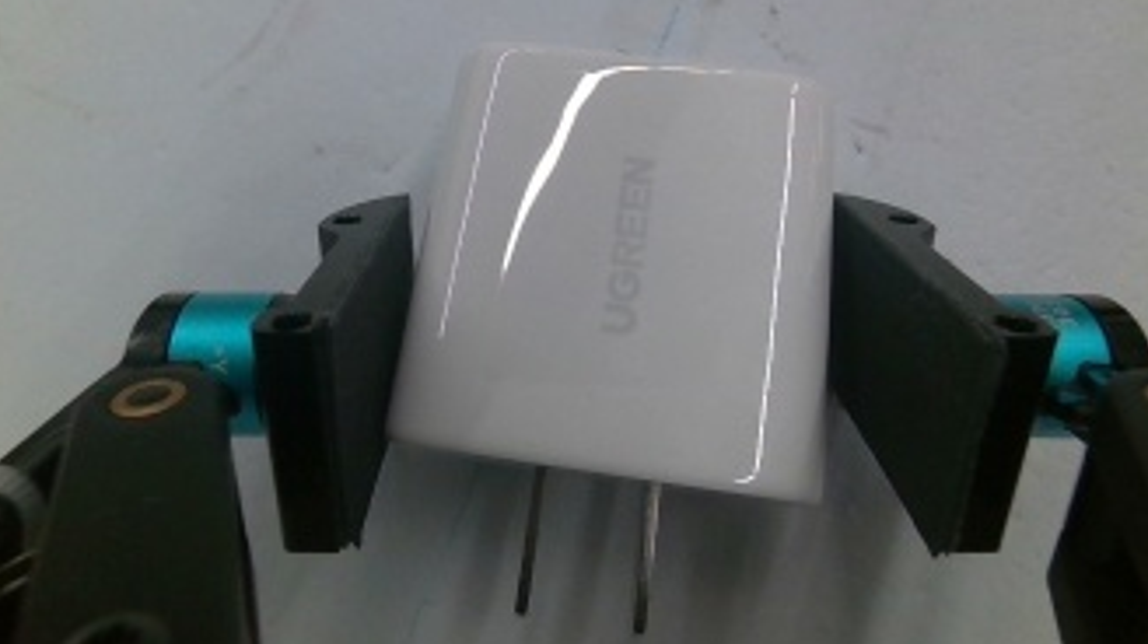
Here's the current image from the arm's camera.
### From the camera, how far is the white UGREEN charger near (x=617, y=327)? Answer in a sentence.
The camera is separated from the white UGREEN charger near (x=617, y=327) by 7.3 cm.

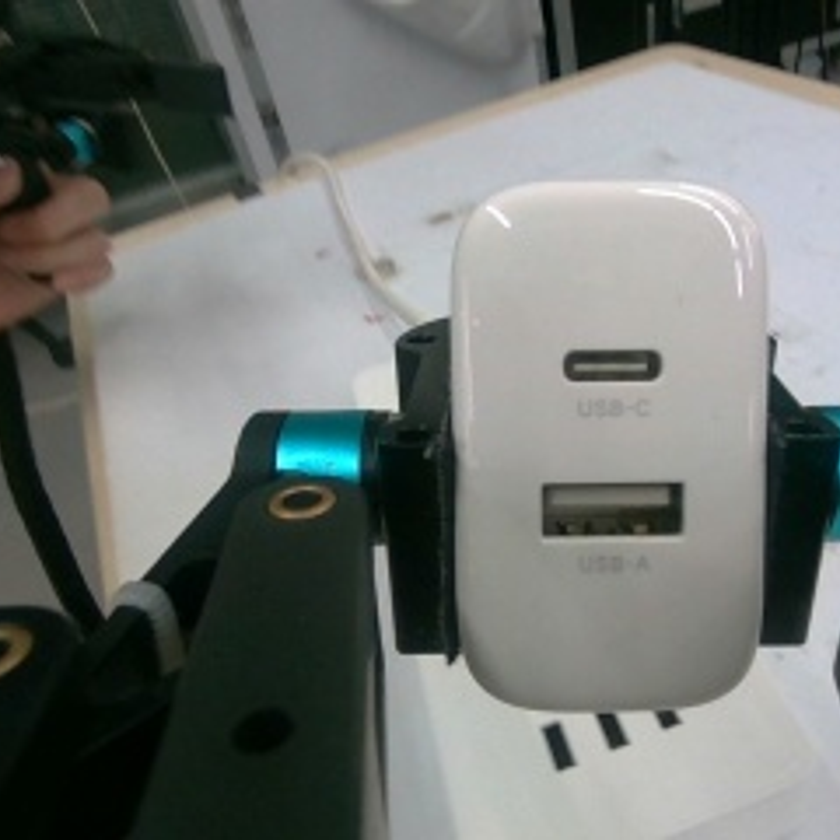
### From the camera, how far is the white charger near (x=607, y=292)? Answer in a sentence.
The camera is separated from the white charger near (x=607, y=292) by 8.4 cm.

